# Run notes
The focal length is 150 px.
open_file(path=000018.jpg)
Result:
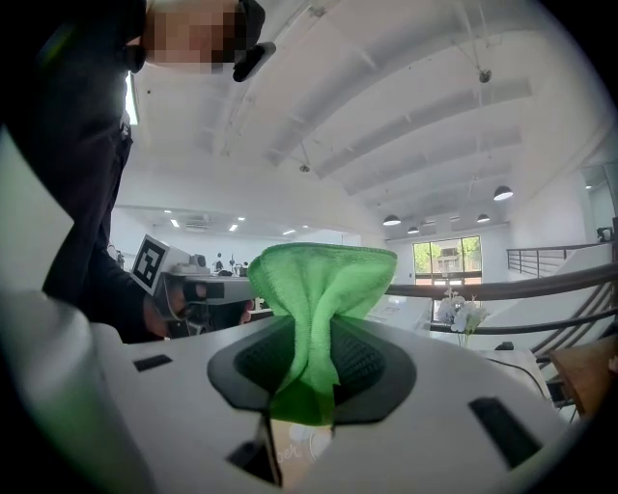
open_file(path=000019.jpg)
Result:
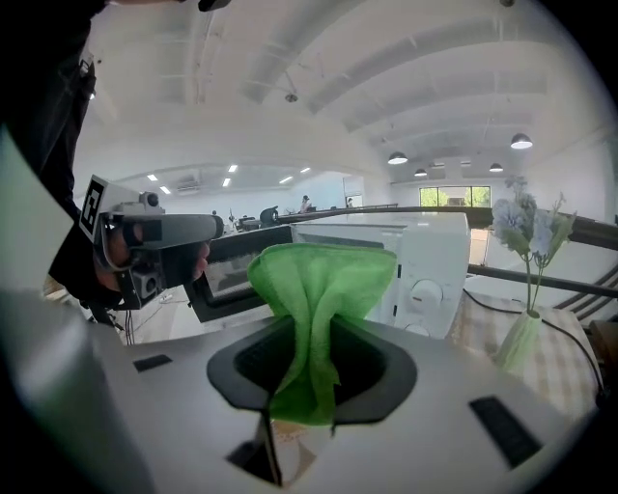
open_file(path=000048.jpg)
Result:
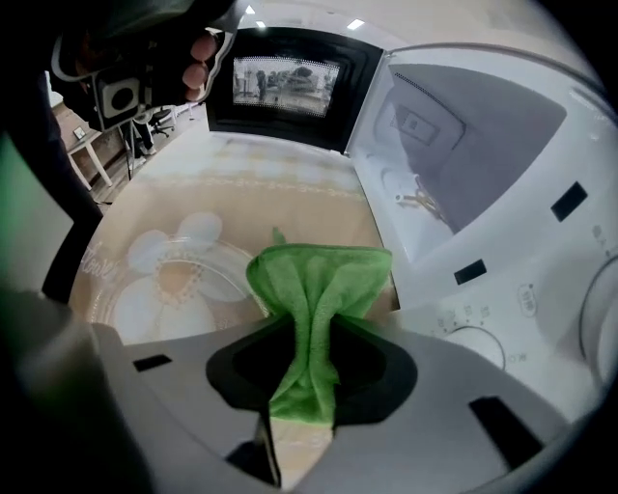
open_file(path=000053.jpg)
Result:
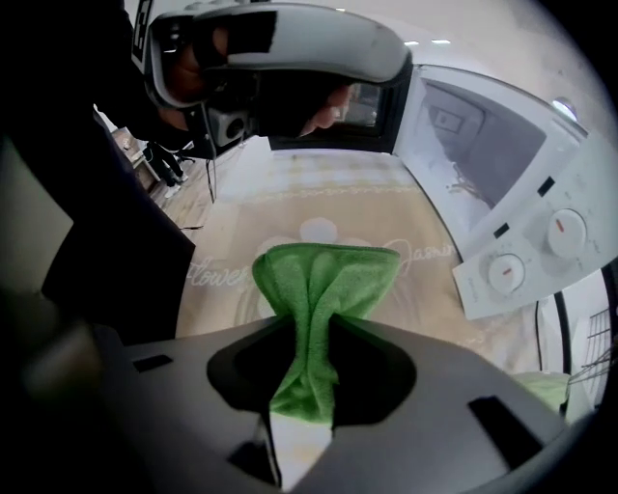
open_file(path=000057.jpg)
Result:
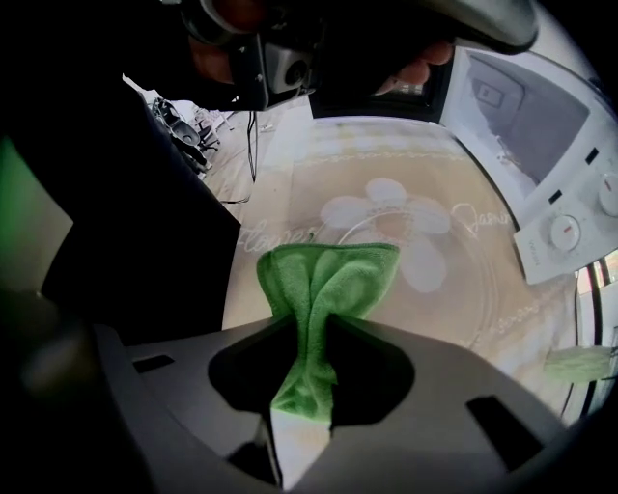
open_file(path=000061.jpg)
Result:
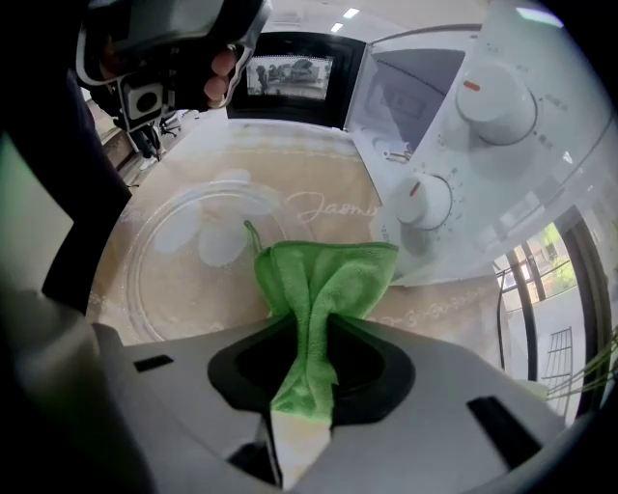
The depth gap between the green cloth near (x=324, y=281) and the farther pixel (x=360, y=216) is nine centimetres.
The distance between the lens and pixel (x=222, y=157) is twenty-four centimetres.
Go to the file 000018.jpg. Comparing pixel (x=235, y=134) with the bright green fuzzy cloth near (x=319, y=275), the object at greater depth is pixel (x=235, y=134).
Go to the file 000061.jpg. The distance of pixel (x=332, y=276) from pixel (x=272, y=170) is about twenty-one centimetres.
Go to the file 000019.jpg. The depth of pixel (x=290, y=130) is two hundred sixty-six centimetres.
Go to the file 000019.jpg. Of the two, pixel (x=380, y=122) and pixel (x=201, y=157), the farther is pixel (x=380, y=122).
